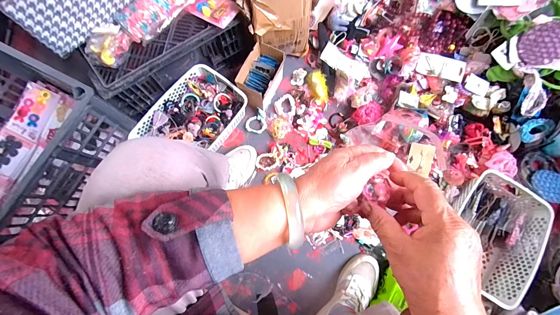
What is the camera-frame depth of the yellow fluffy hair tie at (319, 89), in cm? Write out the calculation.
Opposite edges: (314, 70), (324, 103)
Real size across the view ≈ 10.7 cm
Apparent size = √((324 − 314)² + (103 − 70)²) = 34 px
Focal length ≈ 260 px
Depth = focal length × real size / apparent size = 260 × 10.7 / 34 = 81.8 cm
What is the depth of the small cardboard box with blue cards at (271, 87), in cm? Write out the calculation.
Opposite edges: (277, 48), (249, 106)
Real size across the view ≈ 18.7 cm
Apparent size = √((277 − 249)² + (106 − 48)²) = 64 px
Depth = focal length × real size / apparent size = 260 × 18.7 / 64 = 76.0 cm
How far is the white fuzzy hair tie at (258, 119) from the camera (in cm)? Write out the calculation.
Opposite edges: (265, 112), (248, 131)
Real size across the view ≈ 7.7 cm
Apparent size = √((265 − 248)² + (131 − 112)²) = 25 px
Depth = focal length × real size / apparent size = 260 × 7.7 / 25 = 80.1 cm
